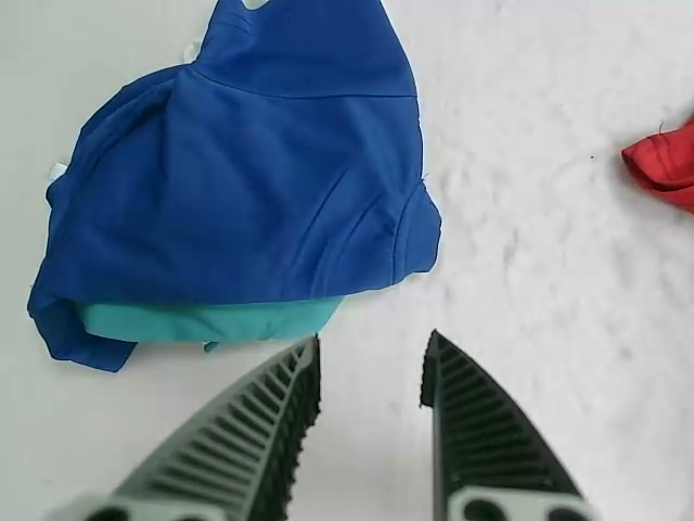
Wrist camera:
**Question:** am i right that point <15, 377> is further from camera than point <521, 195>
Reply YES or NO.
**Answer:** YES

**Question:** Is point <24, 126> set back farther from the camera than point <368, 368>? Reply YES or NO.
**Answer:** YES

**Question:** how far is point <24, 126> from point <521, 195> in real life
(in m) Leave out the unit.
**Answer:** 0.360

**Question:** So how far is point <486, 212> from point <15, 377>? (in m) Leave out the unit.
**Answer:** 0.353

